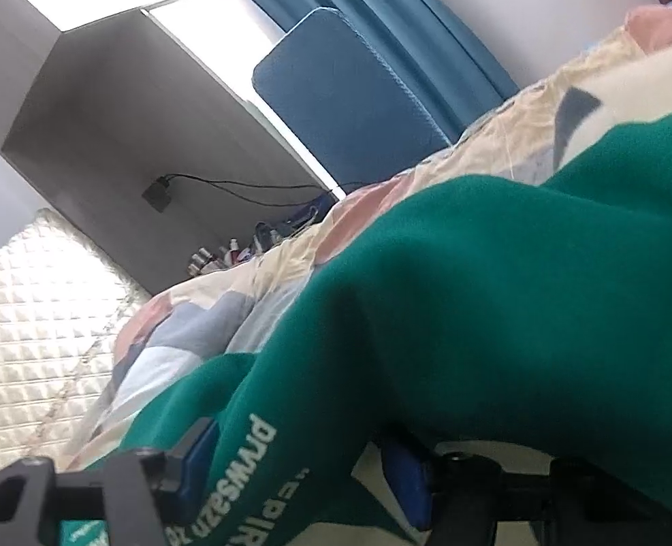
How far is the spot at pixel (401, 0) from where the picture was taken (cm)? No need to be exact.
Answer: 196 cm
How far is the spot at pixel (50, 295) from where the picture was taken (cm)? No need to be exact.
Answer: 116 cm
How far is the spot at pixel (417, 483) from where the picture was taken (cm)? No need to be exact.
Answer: 9 cm
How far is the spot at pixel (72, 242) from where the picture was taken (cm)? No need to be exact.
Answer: 131 cm
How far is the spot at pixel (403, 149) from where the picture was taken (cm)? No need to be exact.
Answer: 147 cm
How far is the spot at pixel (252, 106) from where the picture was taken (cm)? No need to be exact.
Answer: 152 cm
